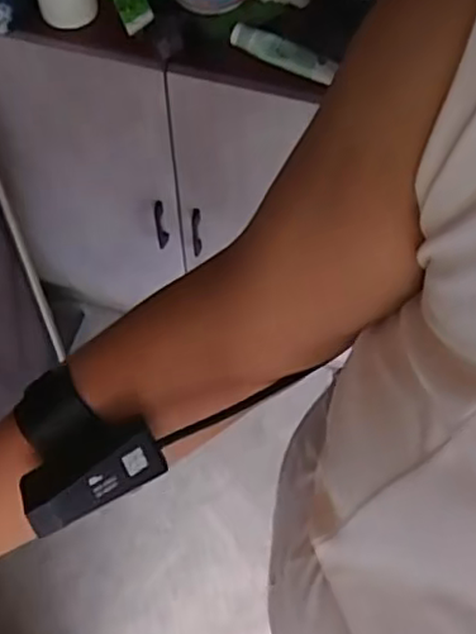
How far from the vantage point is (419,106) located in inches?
9.33

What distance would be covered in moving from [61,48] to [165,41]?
137mm

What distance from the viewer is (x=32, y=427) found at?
15.79 inches

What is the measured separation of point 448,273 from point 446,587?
14.3cm

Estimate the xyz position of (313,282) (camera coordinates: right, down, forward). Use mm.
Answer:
(34, -16, 322)

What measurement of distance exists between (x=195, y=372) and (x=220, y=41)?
645mm

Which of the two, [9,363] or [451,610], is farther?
[9,363]

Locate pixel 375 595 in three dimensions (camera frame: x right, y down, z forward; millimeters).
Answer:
(64, 129, 346)

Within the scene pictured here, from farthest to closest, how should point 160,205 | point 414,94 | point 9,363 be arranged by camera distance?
1. point 9,363
2. point 160,205
3. point 414,94

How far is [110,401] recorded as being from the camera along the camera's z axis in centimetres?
40.0

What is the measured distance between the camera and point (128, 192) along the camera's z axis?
1.125 metres

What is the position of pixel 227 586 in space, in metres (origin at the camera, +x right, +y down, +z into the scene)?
(-0.019, 0.475, 1.324)

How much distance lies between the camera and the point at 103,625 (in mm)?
1264

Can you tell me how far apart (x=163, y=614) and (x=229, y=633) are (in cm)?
12.1

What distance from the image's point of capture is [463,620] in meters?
0.312

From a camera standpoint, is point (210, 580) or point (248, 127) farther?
point (210, 580)

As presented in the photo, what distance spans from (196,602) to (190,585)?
3.2 centimetres

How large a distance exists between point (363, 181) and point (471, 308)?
6.3 cm

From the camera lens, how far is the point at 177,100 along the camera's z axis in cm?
92.3

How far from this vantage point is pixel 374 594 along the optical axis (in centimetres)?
34.6

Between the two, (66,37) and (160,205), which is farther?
(160,205)

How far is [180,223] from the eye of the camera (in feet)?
3.932

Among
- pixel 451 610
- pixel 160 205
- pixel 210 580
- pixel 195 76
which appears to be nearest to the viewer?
pixel 451 610
